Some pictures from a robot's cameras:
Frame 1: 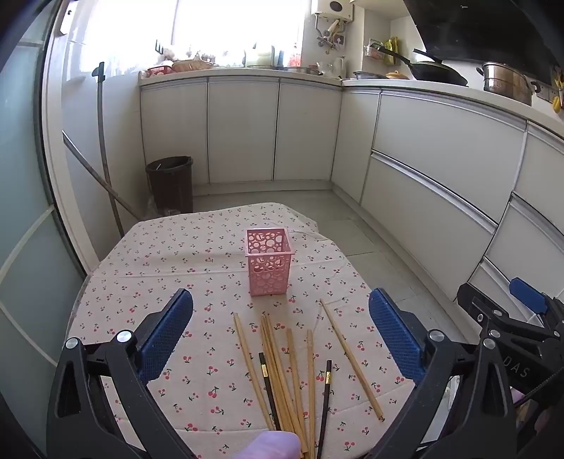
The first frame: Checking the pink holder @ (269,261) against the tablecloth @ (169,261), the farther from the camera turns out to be the tablecloth.
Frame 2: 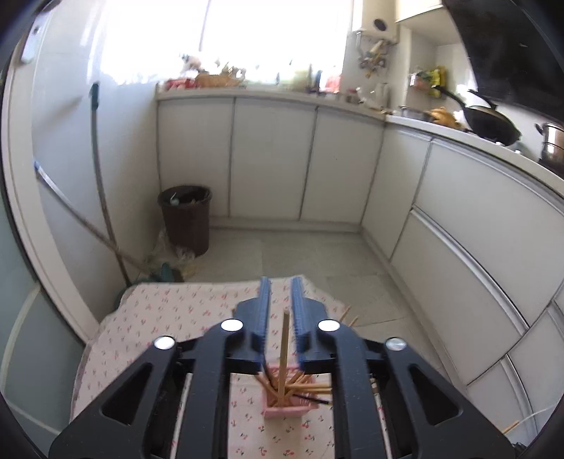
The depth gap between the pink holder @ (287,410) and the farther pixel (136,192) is fifty-eight centimetres.
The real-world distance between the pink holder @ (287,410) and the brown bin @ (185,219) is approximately eighty-two centimetres.
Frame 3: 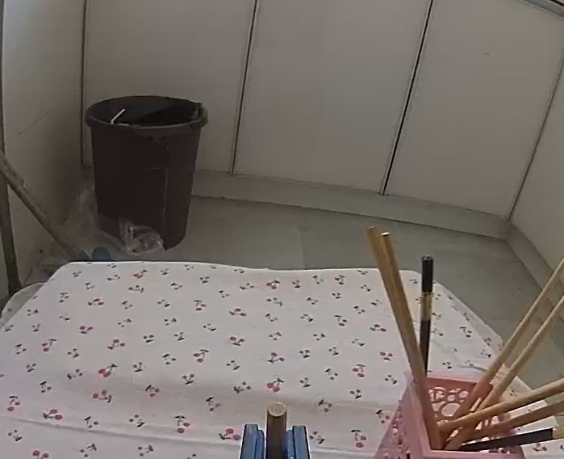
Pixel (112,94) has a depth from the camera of one hundred fifteen centimetres.
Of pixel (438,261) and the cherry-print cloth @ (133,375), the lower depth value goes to the cherry-print cloth @ (133,375).
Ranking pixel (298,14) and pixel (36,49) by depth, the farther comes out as pixel (298,14).
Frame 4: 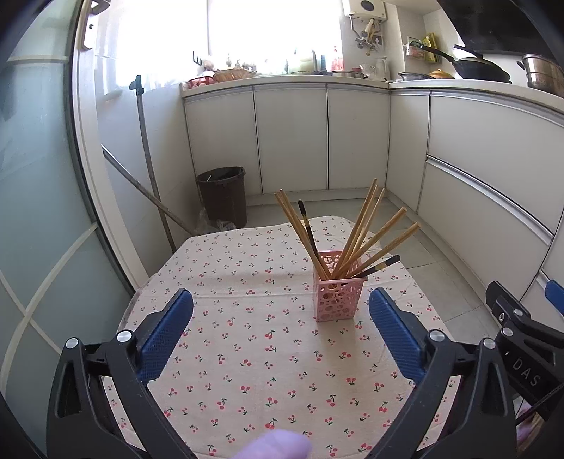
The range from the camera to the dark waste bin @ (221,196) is one hundred centimetres.
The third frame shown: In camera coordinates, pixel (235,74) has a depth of one hundred fifteen centimetres.
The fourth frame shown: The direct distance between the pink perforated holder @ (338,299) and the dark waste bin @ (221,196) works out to eighty-two centimetres.
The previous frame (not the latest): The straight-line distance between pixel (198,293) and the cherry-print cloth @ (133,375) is fourteen centimetres.
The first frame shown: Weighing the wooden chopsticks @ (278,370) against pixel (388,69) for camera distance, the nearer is the wooden chopsticks @ (278,370).
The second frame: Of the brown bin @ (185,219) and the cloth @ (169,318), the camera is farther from the brown bin.
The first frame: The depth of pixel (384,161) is ninety centimetres.
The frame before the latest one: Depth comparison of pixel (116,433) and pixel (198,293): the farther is pixel (198,293).
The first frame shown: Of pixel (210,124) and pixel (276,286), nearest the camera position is pixel (276,286).
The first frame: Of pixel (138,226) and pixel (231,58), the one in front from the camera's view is pixel (138,226).
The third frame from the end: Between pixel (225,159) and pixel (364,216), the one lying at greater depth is pixel (364,216).
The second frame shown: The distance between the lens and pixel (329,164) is one hundred ten centimetres.
